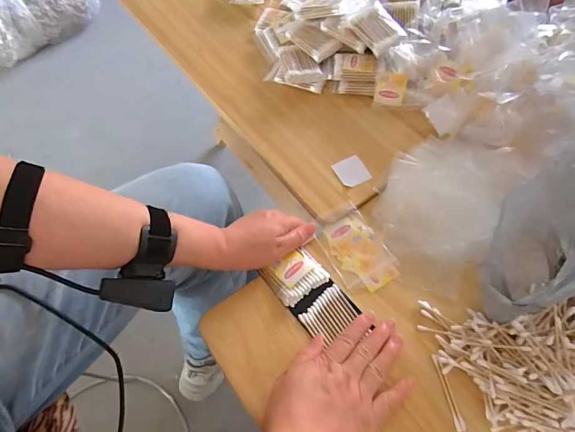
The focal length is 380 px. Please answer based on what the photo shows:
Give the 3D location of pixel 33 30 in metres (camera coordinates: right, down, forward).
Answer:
(-0.850, -0.621, 1.281)

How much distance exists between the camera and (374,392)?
36.8 centimetres

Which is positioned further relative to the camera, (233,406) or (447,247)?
(233,406)

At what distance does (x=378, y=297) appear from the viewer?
42.8 centimetres

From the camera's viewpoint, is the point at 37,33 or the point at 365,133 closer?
the point at 365,133

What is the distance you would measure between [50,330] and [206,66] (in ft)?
1.48

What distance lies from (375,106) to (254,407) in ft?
1.39

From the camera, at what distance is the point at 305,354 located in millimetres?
388

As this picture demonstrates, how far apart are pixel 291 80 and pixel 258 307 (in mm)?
325

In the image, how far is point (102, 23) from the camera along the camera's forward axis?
1.45 meters

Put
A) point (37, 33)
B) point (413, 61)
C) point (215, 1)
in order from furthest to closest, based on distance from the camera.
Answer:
point (37, 33) > point (215, 1) > point (413, 61)

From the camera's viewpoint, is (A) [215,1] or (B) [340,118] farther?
(A) [215,1]

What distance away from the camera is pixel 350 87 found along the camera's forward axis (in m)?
0.56

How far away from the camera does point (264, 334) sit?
1.381 ft

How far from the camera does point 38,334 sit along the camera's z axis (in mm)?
401

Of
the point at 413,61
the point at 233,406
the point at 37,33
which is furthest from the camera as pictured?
the point at 37,33

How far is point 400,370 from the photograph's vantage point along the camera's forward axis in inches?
15.36

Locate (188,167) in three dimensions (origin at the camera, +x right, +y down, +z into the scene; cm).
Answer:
(-13.3, -6.5, 51.3)

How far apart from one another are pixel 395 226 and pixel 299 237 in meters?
0.12

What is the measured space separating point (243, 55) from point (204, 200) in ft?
0.92

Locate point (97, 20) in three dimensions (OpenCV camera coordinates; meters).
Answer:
(-0.720, -0.739, 1.451)

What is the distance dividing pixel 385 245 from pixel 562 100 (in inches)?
11.34

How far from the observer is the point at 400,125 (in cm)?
54.7
